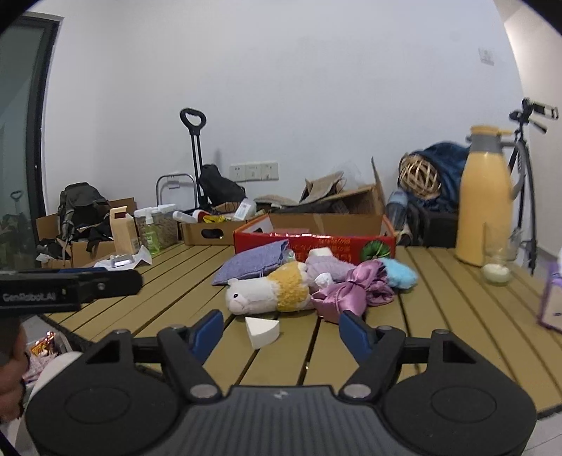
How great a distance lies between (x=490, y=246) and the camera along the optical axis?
37.0 centimetres

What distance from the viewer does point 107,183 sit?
5.002 feet

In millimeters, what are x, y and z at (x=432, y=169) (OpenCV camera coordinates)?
(606, -335, 888)

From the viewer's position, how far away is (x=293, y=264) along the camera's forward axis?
387 millimetres

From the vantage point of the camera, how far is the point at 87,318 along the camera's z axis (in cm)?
34.5

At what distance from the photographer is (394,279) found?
382mm

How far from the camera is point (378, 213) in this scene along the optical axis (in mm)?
797

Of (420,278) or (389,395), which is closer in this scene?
(389,395)

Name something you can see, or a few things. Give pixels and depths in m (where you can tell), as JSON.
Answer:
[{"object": "glass candle holder", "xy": [497, 263]}, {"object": "yellow thermos jug", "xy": [487, 210], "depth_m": 0.417}, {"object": "pink satin bow", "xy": [351, 291], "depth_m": 0.327}, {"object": "white wedge-shaped sponge", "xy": [262, 330], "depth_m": 0.291}]

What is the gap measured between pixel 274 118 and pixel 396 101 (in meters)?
0.60

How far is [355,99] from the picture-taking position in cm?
103.8

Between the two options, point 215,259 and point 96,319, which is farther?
point 215,259

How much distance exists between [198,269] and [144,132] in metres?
1.30

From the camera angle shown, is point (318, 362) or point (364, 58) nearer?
point (318, 362)

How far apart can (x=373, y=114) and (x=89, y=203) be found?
1731mm

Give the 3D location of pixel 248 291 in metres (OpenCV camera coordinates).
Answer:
(-0.043, 0.050, 0.338)

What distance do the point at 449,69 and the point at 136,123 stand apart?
183.3cm

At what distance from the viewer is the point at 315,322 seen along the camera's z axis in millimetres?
339
